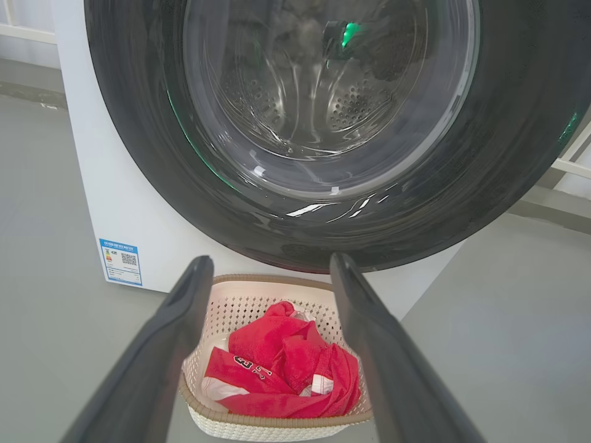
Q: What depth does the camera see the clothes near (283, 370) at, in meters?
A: It's about 0.432 meters away.
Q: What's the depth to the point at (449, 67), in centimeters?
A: It's roughly 32.5 centimeters from the lens.
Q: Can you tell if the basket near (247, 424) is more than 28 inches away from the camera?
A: no
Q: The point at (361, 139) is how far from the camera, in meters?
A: About 0.401 meters.
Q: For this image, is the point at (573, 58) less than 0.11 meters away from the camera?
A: no
